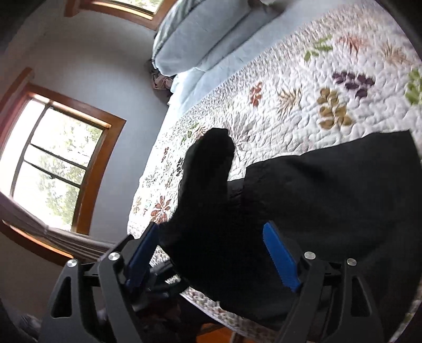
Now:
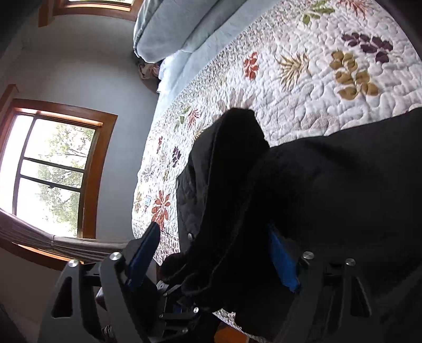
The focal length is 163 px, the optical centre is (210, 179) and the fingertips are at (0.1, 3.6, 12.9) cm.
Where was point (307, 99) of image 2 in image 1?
[295, 127]
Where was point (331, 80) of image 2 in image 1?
[315, 113]
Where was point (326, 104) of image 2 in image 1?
[309, 132]
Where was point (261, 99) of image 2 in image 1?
[260, 125]
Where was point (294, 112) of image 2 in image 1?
[283, 137]
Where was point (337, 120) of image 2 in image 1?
[315, 145]
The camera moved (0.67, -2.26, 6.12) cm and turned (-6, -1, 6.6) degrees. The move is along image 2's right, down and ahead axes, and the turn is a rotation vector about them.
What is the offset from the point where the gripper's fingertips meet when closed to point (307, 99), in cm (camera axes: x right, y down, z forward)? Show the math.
Match in image 1: (295, 127)
Lens distortion: too large to triangulate
Depth ≈ 18.3 cm
Right of the camera ≈ 14.0 cm
Down from the camera ≈ -11.7 cm
Offset = (right, down, depth) − fingertips = (14.0, -11.7, 18.3) − (0.1, 3.6, 12.9) = (13.9, -15.3, 5.4) cm
Would closing now pinch that exact spot? no
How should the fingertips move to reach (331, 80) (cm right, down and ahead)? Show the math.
Match in image 1: (315, 113)
Lens distortion: too large to triangulate
Depth ≈ 14.5 cm
Right of the camera ≈ 16.6 cm
Down from the camera ≈ -13.7 cm
Offset = (right, down, depth) − fingertips = (16.6, -13.7, 14.5) − (0.1, 3.6, 12.9) = (16.5, -17.3, 1.6) cm
Would closing now pinch that exact spot? no
